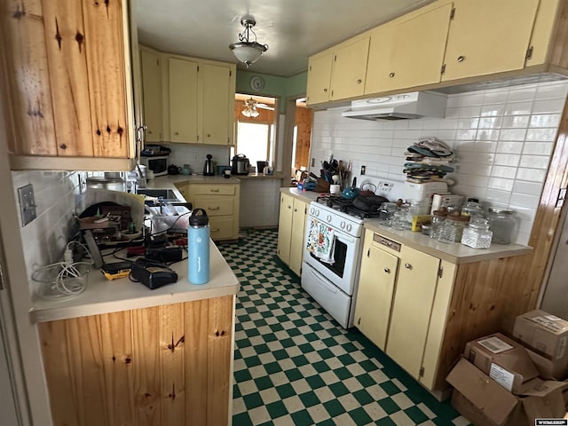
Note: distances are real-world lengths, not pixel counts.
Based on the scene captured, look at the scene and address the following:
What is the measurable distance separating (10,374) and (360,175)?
9.49 feet

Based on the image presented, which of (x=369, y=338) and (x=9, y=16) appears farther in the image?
(x=369, y=338)

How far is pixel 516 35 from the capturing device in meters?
1.49

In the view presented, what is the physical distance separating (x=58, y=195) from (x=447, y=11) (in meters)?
2.29

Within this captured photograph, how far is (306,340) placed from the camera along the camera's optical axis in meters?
2.28

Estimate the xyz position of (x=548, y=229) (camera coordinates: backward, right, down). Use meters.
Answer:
(-1.85, 1.63, 0.10)

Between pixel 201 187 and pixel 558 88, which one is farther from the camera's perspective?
pixel 201 187

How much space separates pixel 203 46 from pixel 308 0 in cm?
168

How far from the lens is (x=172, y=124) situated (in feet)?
12.6

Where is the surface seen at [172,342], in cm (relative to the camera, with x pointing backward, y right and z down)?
(-109, -40, 47)

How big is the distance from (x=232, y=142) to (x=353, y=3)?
246 cm

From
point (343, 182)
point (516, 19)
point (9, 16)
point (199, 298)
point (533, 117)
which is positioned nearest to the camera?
point (9, 16)

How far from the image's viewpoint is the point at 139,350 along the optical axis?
106 centimetres

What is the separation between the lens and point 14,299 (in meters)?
0.84

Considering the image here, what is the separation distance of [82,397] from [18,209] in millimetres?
665

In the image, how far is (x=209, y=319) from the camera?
1123 millimetres

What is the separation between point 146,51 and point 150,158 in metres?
1.19

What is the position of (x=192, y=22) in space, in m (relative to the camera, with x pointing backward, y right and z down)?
(-2.64, -0.81, -1.67)

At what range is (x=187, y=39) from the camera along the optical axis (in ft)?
10.3

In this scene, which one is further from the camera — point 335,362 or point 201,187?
point 201,187

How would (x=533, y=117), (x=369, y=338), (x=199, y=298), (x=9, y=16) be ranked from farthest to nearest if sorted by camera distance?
(x=369, y=338)
(x=533, y=117)
(x=199, y=298)
(x=9, y=16)

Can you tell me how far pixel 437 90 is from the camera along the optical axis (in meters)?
2.06

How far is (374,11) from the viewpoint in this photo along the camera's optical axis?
2.20 meters
